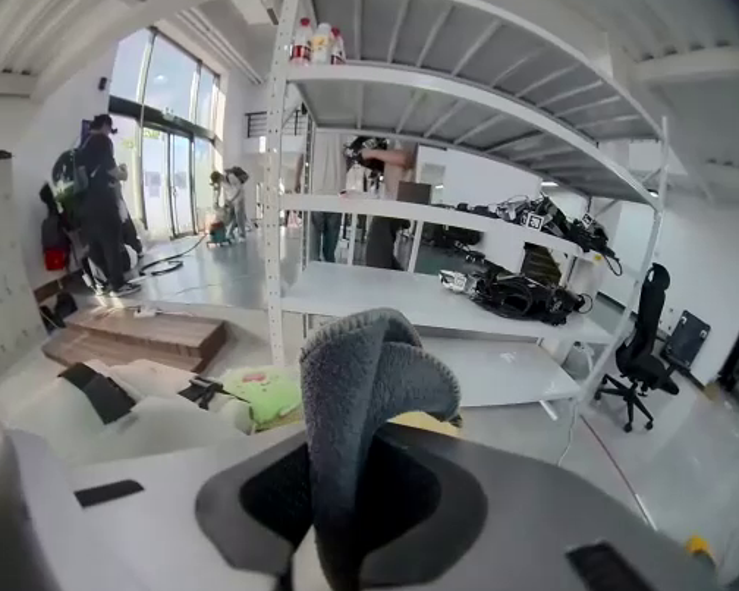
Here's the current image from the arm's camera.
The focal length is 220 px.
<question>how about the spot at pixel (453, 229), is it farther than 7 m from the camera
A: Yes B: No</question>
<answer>B: No</answer>
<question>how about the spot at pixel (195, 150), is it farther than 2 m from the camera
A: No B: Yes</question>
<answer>B: Yes</answer>
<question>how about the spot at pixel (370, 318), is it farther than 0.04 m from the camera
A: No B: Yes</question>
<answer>B: Yes</answer>
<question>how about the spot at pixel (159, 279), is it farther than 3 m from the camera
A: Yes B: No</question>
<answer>B: No</answer>
